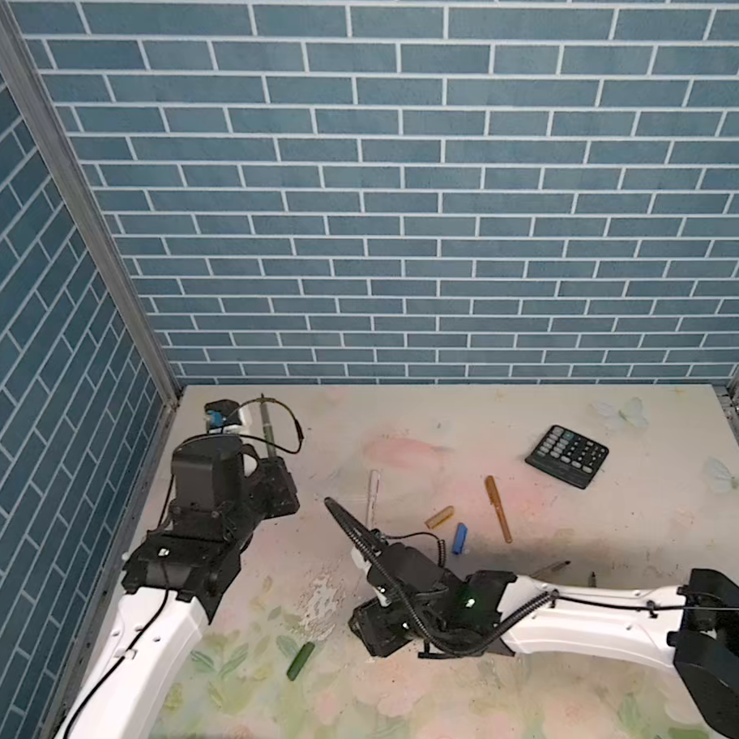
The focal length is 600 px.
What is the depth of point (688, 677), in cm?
46.0
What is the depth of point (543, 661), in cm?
88.1
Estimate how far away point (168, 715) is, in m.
0.838
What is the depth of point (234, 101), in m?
0.841
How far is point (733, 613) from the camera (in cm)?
48.8
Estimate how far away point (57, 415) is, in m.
0.903
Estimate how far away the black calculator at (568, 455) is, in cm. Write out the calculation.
Endpoints: (539, 441), (597, 469)
True size ≈ 11.6 cm
Apparent size = √((597 - 539)² + (469 - 441)²) = 64 px
Depth = focal length × true size / apparent size = 600 × 11.6 / 64 = 108.8 cm
